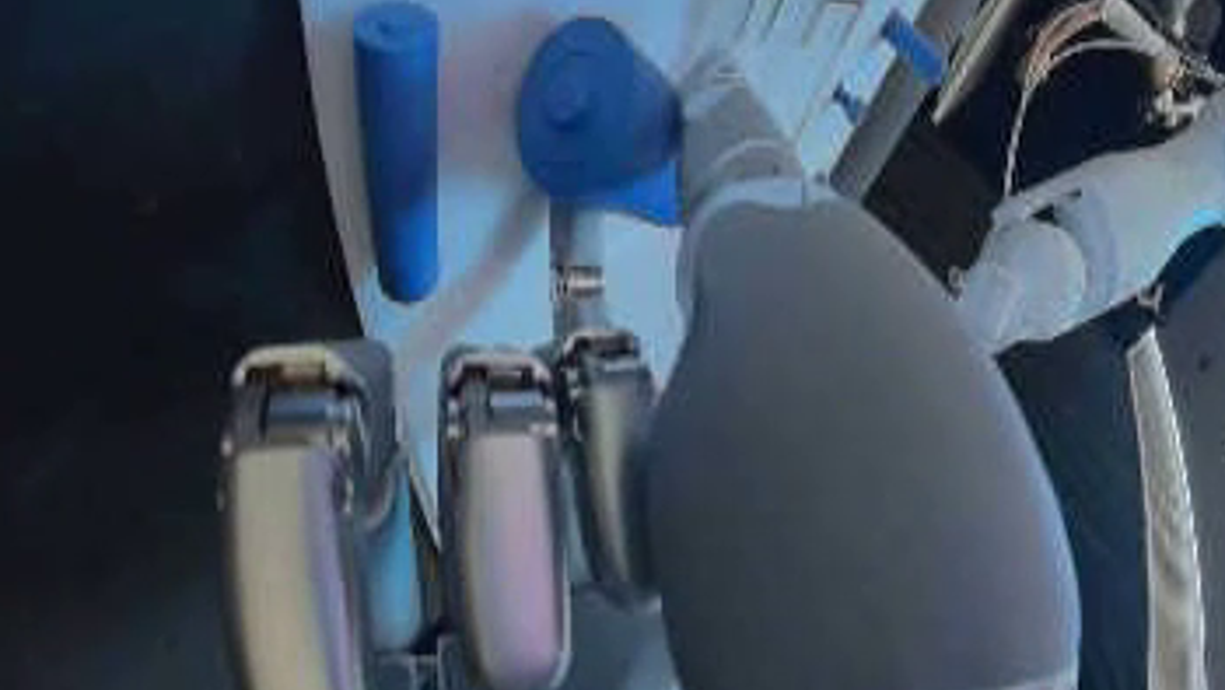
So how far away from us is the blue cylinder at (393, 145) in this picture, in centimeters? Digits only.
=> 7.0
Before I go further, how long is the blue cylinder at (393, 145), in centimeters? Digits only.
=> 4.8
